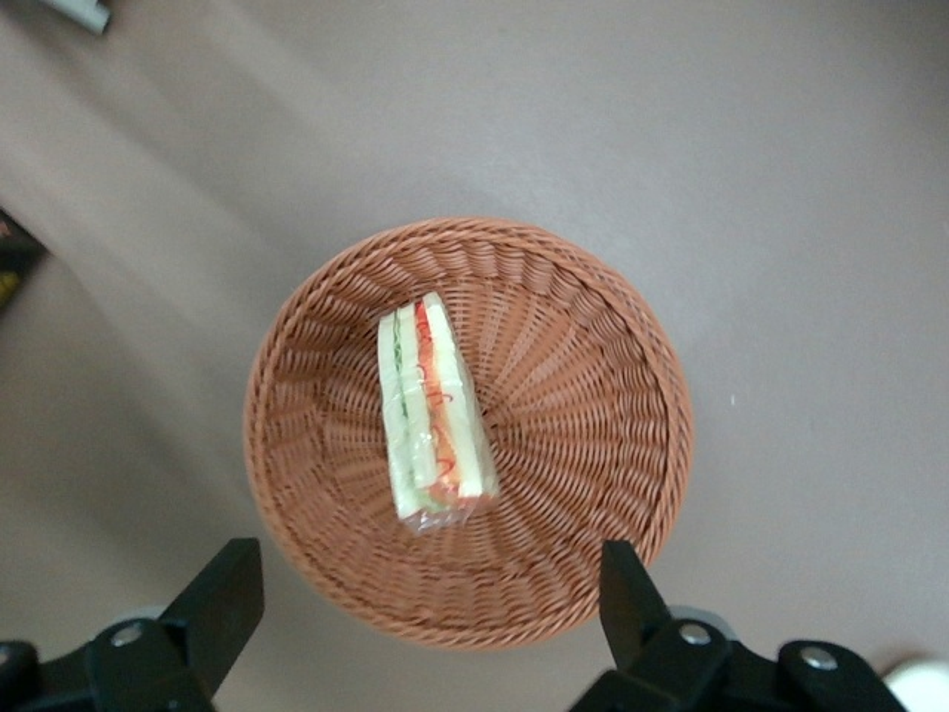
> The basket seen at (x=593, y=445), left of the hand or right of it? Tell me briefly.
Hmm, right.
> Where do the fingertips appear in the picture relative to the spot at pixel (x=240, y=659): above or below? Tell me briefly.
The fingertips appear above the spot at pixel (x=240, y=659) in the picture.
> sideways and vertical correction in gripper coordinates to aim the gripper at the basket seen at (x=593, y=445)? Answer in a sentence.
Move 3.8 inches right and 1.9 inches down.
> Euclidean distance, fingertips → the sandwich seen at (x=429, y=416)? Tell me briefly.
6.6 inches.
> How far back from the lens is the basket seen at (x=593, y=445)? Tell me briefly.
16.2 inches or so.
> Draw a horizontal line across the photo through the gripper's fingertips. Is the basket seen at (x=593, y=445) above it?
Yes.
